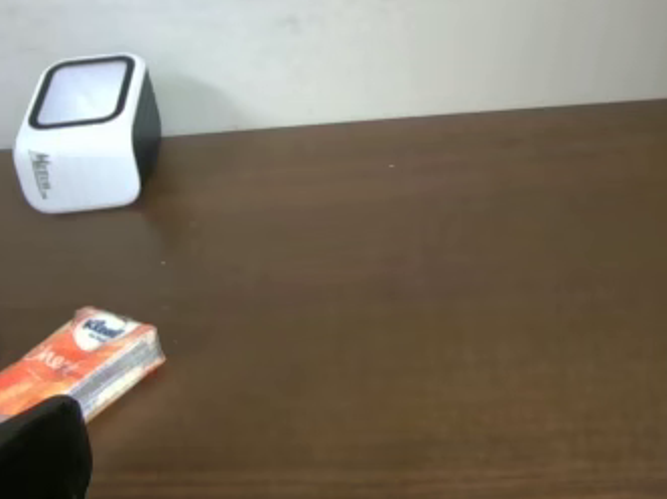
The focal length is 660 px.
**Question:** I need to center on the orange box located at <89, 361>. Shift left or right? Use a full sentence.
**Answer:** Measured against the claw, the orange box located at <89, 361> lies left.

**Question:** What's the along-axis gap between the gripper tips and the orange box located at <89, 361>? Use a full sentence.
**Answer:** Along where the gripper points, the separation between its tips and the orange box located at <89, 361> is 18.8 cm.

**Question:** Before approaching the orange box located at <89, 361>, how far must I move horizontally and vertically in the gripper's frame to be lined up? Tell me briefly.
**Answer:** Move 16.1 cm left and 13.9 cm down.

